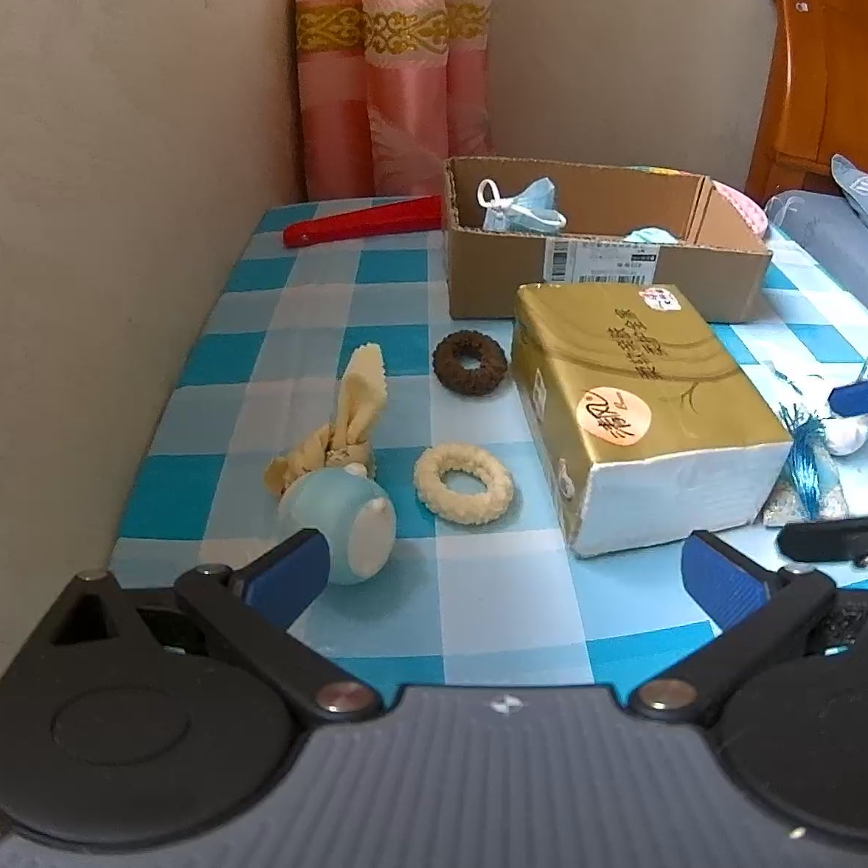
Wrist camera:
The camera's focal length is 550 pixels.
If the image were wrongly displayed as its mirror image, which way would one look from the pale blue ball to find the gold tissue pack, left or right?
left
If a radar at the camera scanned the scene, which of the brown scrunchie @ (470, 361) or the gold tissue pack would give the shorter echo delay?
the gold tissue pack
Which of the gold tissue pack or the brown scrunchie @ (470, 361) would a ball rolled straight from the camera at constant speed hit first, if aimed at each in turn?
the gold tissue pack
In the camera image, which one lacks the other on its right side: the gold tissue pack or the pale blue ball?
the gold tissue pack
